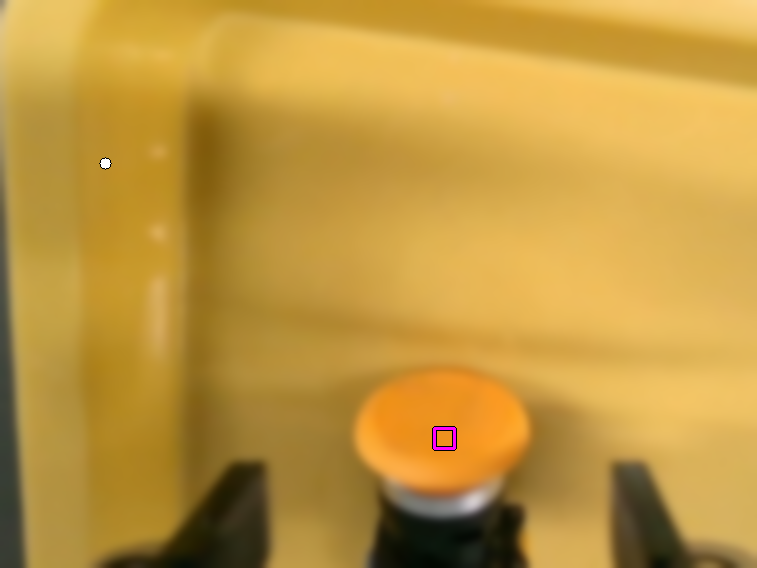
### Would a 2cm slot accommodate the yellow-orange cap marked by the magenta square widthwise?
No

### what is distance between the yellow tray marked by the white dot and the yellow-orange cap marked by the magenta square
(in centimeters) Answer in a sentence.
Between the yellow tray marked by the white dot and the yellow-orange cap marked by the magenta square, the distance is 8.8cm.

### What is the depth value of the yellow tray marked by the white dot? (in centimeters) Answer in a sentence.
Along the camera's viewing axis, the yellow tray marked by the white dot is 14.3cm out.

